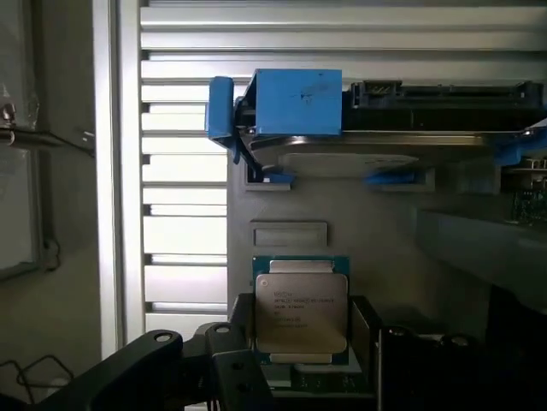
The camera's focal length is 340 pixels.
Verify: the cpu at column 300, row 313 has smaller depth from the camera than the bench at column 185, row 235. yep
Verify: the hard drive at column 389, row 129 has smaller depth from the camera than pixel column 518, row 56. yep
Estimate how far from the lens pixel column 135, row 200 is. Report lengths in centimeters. 26.9 centimeters
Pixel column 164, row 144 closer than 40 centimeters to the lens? yep
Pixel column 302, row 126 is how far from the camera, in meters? 0.101 meters
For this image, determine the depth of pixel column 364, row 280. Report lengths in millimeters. 259 millimeters
